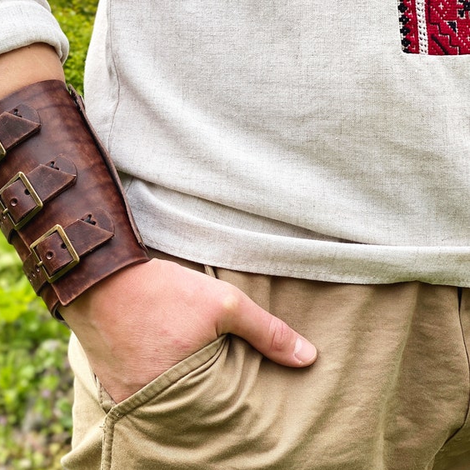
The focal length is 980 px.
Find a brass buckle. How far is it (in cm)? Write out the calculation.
Location: (67, 247)
Edges: (54, 226), (57, 279)
Size in pixels = sqrt((57 - 54)^2 + (279 - 226)^2) = 53 px
True size: about 3.3 cm
Depth = focal length * true size / size in pixels = 980 * 3.3 / 53 = 61.0 cm
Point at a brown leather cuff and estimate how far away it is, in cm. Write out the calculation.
Location: (52, 191)
Edges: (8, 97), (95, 282)
Size in pixels = sqrt((95 - 8)^2 + (282 - 97)^2) = 204 px
True size: about 12.7 cm
Depth = focal length * true size / size in pixels = 980 * 12.7 / 204 = 61.0 cm
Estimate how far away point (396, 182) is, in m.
0.610
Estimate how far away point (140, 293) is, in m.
0.599
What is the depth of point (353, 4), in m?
0.591
